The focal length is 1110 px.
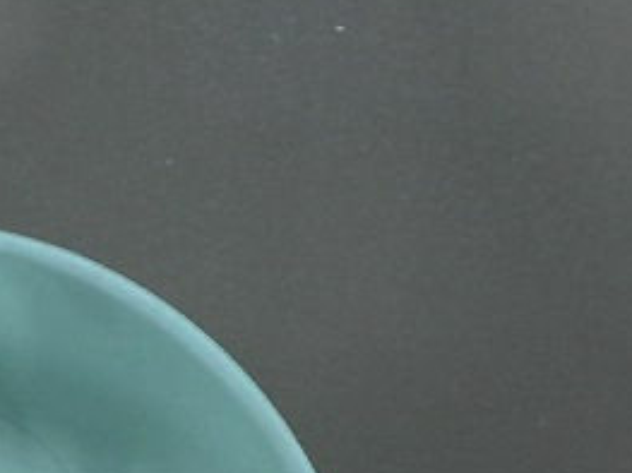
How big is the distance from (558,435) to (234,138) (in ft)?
0.276

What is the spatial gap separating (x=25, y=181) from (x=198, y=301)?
0.041 m

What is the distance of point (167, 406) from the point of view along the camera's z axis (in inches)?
7.12

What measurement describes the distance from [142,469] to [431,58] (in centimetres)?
9.6

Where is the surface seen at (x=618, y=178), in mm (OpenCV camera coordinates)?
(59, -12, 221)

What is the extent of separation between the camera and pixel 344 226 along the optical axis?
21.8 cm

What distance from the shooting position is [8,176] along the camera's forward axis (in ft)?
0.708

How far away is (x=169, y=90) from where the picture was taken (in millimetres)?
218

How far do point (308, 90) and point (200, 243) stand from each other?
0.037 meters

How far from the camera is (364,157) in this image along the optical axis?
0.219 m

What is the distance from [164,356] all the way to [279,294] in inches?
1.95

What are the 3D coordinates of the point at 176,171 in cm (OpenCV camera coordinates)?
(-2.7, -1.3, 21.7)

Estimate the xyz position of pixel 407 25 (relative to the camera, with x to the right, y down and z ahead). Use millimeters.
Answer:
(18, -42, 221)

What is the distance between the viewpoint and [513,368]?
0.218 meters

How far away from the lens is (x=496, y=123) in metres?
0.220

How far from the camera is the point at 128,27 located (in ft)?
0.717

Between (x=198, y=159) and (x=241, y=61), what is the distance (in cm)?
2.2

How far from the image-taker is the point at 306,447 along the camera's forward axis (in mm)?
215
